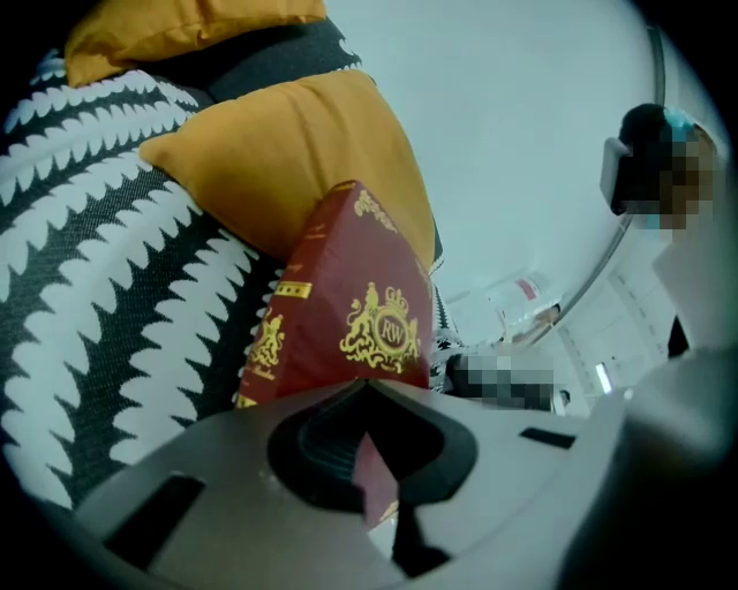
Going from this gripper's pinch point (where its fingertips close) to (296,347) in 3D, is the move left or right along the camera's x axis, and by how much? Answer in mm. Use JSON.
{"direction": "left", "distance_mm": 51}

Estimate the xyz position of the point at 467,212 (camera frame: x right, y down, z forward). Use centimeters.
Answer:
(36.6, -30.4, 55.5)

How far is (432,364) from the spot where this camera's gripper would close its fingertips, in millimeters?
441

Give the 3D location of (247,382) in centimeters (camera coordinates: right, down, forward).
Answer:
(-7.7, 5.6, 9.2)

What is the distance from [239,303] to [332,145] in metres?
0.17

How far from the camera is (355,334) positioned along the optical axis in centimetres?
12.3

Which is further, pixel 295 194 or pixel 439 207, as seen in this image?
pixel 439 207

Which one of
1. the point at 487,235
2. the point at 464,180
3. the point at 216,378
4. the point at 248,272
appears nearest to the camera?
the point at 216,378

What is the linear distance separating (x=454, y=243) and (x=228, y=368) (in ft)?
2.52

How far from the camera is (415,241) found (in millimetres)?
309

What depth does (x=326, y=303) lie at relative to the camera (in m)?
0.11

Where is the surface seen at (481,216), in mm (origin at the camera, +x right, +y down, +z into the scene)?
(437, -306, 570)

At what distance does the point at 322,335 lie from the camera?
109 mm

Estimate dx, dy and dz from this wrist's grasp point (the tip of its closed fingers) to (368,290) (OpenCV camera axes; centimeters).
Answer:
(-0.8, -5.7, 2.5)

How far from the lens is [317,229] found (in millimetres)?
126

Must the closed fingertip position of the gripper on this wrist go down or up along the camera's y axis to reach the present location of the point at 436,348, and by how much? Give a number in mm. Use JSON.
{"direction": "down", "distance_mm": 109}

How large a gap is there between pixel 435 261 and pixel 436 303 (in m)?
0.17

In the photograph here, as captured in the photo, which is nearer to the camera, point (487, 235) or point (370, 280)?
point (370, 280)

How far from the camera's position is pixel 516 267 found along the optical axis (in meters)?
0.85

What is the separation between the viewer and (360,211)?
14.2 cm

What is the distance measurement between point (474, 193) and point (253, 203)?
659 millimetres

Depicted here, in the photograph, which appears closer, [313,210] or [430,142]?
[313,210]

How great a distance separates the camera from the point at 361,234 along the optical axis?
13.9 centimetres

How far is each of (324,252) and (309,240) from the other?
0.061ft

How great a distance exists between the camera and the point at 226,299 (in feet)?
0.34

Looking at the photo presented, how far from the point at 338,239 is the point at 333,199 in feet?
0.14

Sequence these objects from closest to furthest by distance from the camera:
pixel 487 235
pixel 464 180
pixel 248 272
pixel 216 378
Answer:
pixel 216 378 < pixel 248 272 < pixel 464 180 < pixel 487 235
